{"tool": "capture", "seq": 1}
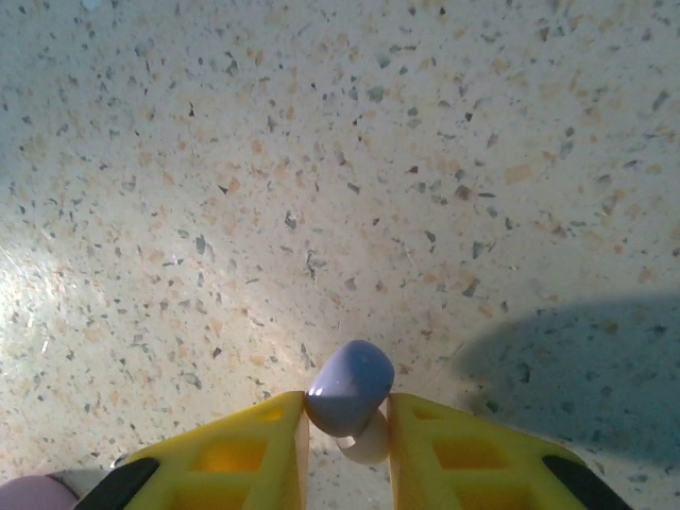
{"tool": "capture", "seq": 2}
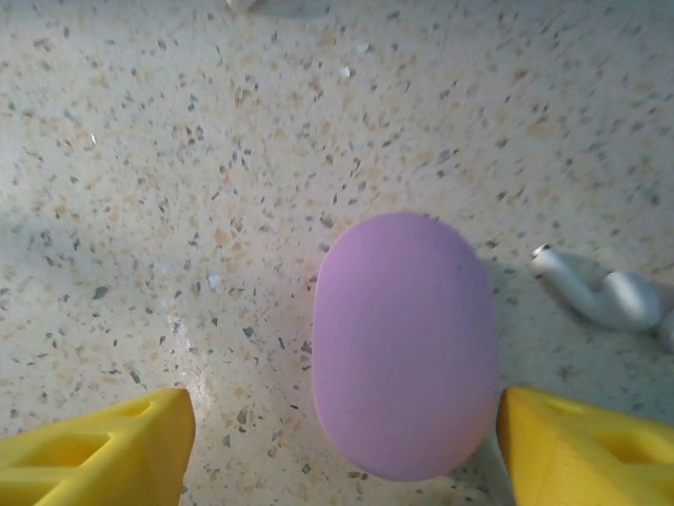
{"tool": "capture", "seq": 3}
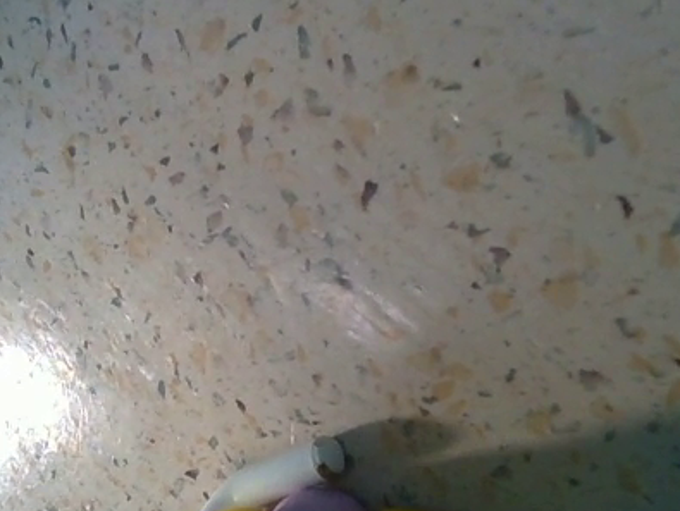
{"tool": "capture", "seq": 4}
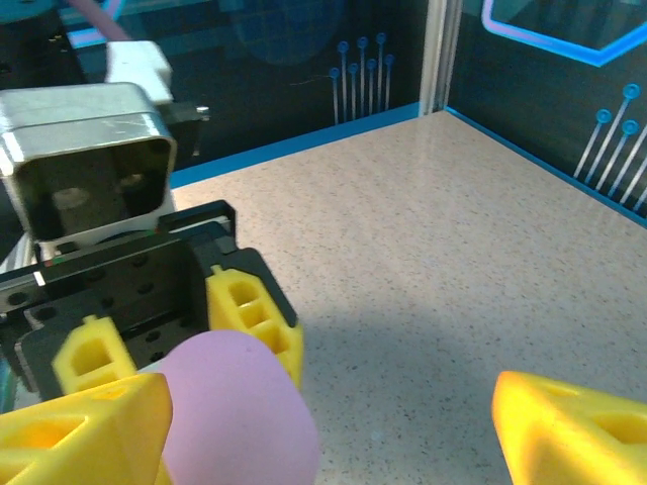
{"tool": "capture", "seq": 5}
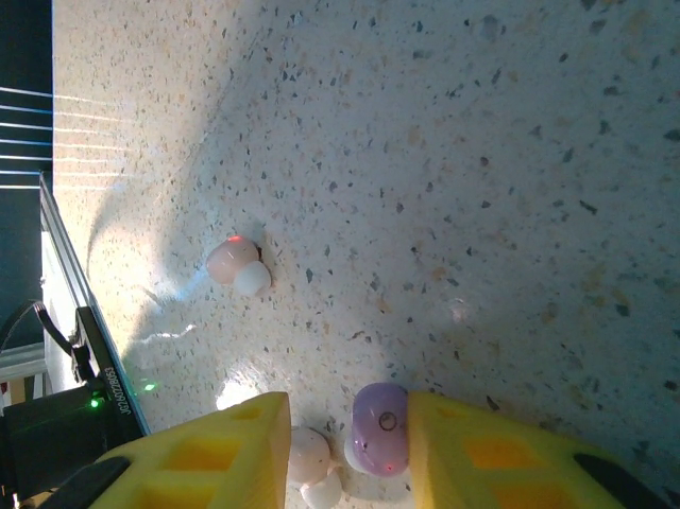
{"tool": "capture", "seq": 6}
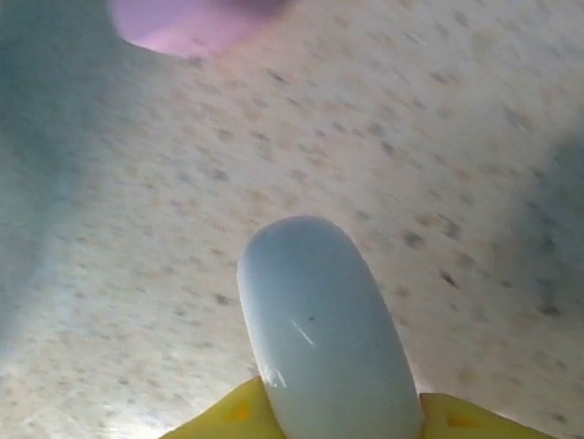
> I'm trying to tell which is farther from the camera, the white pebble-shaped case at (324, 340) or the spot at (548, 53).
The spot at (548, 53)
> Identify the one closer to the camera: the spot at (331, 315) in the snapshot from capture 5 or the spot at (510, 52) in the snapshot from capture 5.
The spot at (510, 52) in the snapshot from capture 5
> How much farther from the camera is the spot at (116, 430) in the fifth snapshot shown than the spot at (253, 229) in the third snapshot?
19.4 cm
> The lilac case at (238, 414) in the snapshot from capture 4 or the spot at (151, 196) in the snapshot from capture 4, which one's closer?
The lilac case at (238, 414) in the snapshot from capture 4
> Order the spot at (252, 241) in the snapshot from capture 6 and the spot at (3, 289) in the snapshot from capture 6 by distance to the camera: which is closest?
The spot at (252, 241) in the snapshot from capture 6
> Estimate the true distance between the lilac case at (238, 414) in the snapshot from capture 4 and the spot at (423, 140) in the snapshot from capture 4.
63.4 cm
